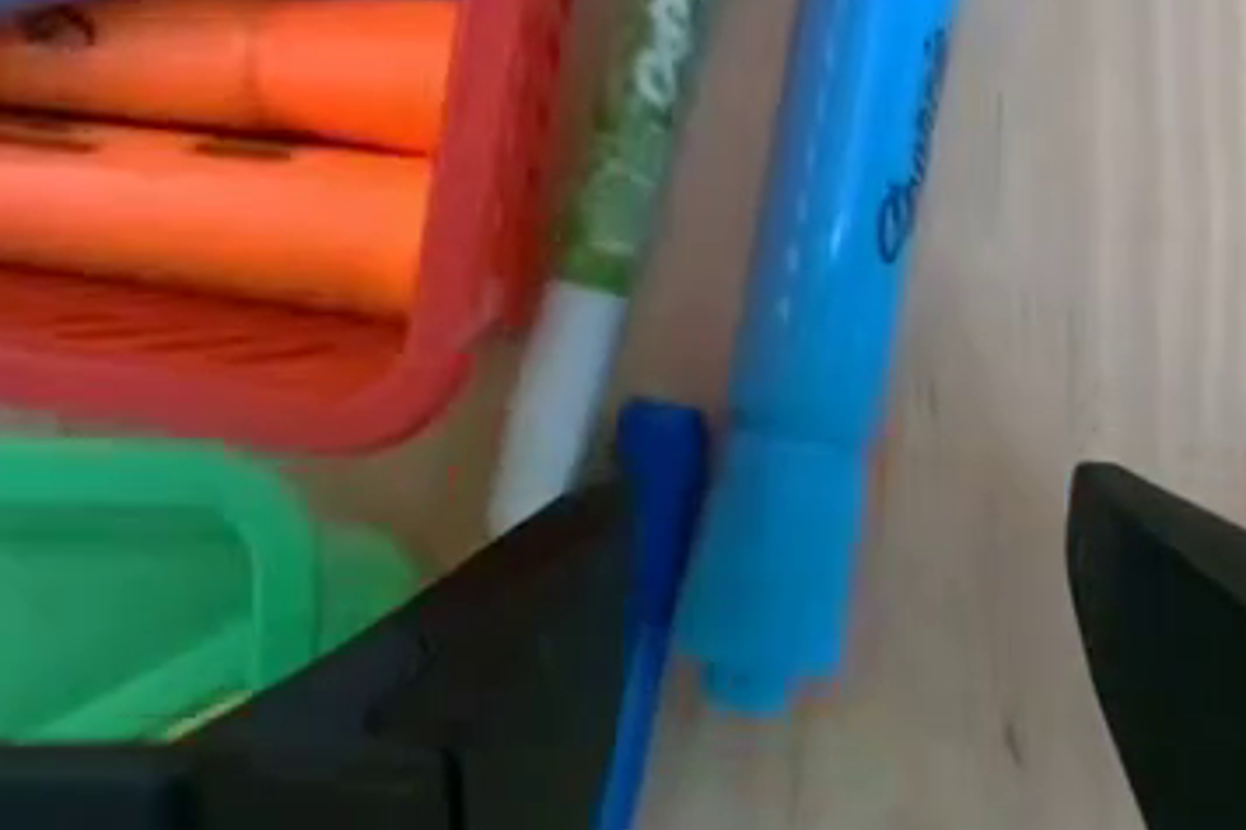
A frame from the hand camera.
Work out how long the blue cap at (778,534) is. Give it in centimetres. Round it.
Roughly 3 cm
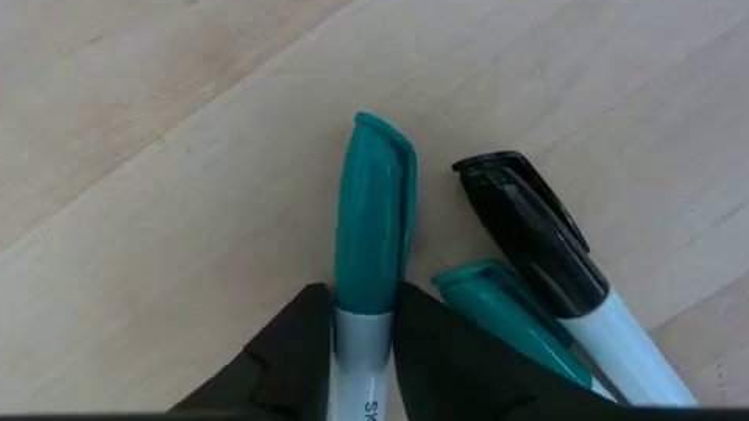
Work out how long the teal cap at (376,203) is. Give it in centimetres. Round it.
Roughly 4 cm
